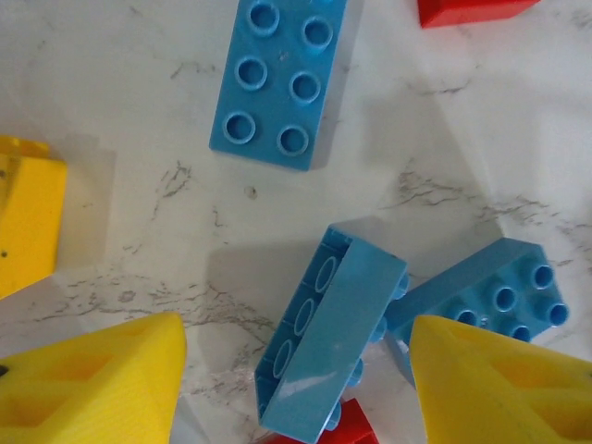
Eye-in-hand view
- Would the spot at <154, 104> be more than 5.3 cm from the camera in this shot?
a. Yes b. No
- a
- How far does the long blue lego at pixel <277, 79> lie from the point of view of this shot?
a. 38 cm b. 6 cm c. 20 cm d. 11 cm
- d
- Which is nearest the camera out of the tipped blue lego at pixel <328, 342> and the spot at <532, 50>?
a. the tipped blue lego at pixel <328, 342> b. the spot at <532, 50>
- a
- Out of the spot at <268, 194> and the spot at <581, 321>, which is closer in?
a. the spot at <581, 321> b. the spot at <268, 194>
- b
